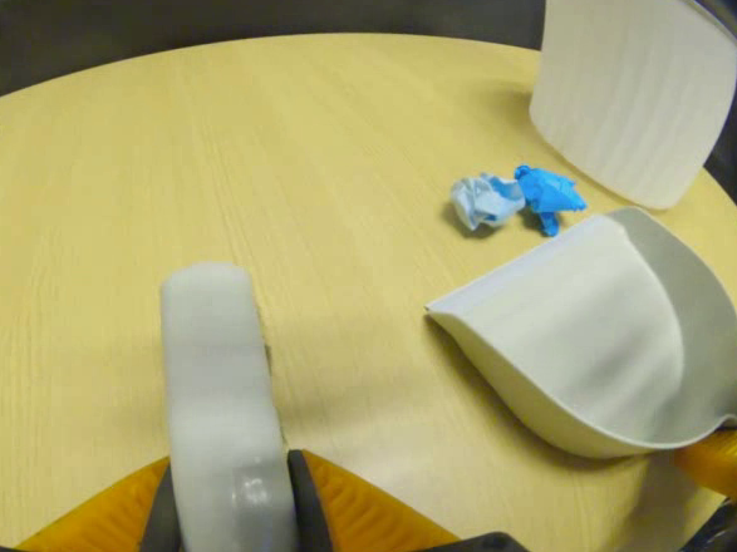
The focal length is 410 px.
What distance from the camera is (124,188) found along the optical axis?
24.7cm

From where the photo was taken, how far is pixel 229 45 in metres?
0.45

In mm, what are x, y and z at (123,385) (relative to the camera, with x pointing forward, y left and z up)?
(163, 116, -63)

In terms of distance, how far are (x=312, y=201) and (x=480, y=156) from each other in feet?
0.57

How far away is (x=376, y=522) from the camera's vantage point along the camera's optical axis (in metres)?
0.10

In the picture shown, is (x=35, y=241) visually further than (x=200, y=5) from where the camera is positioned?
No

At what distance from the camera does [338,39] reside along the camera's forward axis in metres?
0.50

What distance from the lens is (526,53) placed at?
0.65 m

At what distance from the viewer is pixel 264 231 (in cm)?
24.2

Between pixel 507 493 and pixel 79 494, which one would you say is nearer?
pixel 79 494

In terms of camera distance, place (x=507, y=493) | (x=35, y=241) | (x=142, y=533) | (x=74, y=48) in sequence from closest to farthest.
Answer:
(x=142, y=533) → (x=507, y=493) → (x=35, y=241) → (x=74, y=48)

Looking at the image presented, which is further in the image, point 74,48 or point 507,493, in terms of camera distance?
point 74,48

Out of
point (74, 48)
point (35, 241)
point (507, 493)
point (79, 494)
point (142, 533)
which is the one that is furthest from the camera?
point (74, 48)

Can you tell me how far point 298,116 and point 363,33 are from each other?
0.37 meters

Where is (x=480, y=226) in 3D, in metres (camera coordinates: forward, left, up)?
(0.281, -0.082, 0.039)

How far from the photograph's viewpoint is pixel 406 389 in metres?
0.20

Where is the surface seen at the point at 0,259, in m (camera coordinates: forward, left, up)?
(0.188, 0.245, 0.015)

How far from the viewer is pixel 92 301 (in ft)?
0.61

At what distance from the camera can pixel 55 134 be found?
0.28m

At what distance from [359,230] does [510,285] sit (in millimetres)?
106

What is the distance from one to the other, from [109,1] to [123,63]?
115 millimetres

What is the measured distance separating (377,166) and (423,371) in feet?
0.60
